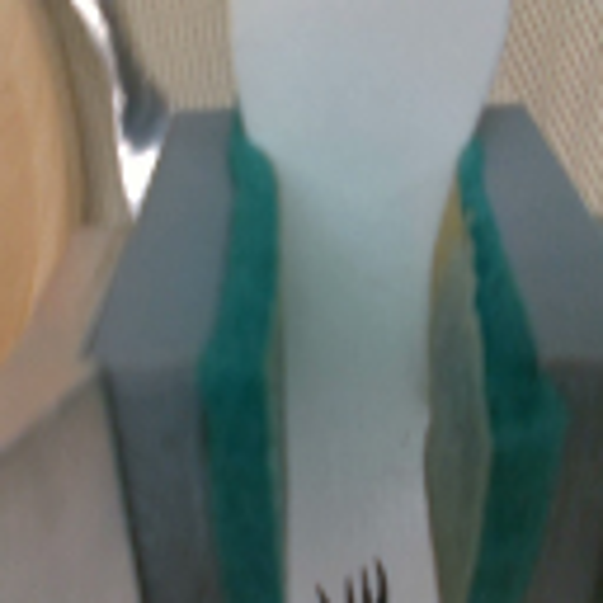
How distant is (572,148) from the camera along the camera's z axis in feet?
0.50

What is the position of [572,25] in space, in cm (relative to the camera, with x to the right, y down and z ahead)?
(6.8, -5.3, 14.5)

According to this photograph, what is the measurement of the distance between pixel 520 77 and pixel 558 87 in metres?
0.01

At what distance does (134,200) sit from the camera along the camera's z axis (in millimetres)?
165

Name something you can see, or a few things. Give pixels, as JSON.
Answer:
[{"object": "pale block", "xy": [355, 261]}]

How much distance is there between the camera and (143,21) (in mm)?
156

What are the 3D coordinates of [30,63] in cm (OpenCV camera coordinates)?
(-6.9, -4.7, 14.9)

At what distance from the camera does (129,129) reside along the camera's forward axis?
16.1 centimetres

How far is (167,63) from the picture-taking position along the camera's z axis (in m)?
0.16

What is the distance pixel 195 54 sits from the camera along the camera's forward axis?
157 millimetres

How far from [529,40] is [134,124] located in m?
0.11

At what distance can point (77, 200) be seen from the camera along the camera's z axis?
15.6cm

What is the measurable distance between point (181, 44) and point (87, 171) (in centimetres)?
3.7

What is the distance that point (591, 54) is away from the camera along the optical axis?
14.6cm

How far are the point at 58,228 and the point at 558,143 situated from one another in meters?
0.13
